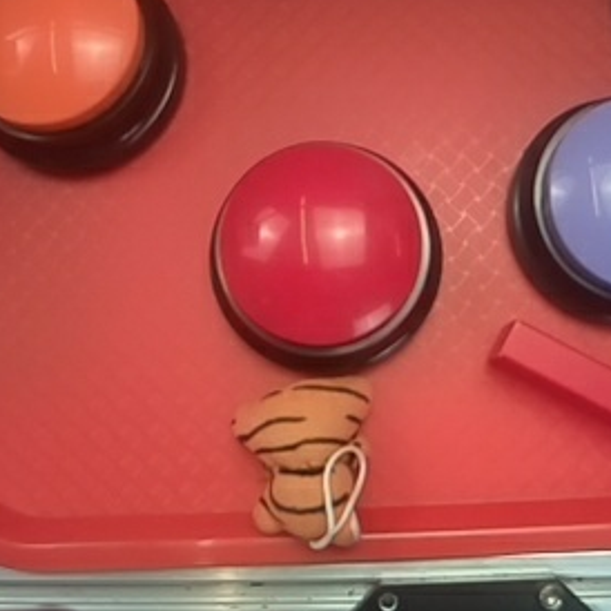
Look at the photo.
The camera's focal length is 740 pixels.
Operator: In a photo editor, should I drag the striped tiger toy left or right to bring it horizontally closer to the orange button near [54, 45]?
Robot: left
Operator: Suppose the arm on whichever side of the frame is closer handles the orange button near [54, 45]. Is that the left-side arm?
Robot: yes
